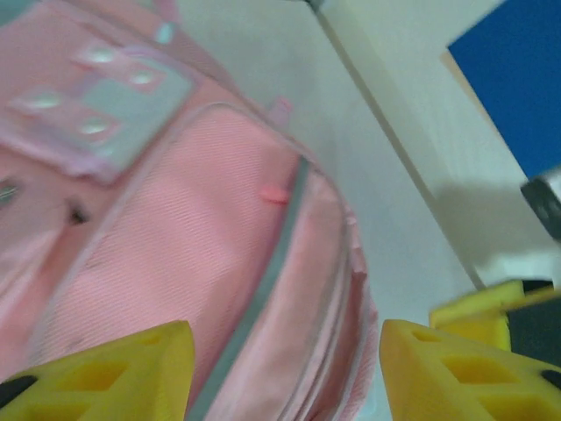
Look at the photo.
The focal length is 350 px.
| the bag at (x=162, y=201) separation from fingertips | 5.9 inches |
